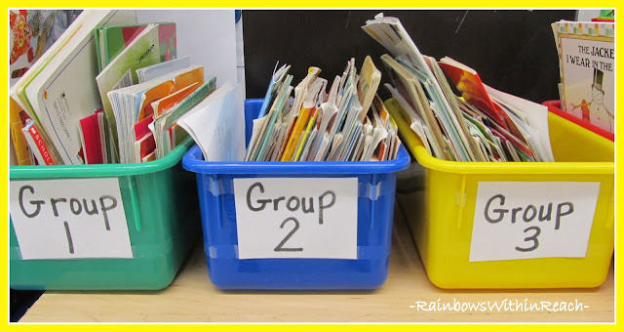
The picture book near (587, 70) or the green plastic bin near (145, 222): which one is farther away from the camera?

the picture book

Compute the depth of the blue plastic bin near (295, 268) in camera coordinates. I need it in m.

0.579 m

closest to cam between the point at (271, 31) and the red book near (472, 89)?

the red book near (472, 89)

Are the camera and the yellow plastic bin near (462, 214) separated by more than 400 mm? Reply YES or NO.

YES

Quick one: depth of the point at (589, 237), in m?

0.565 m

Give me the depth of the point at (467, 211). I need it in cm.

55.3 cm

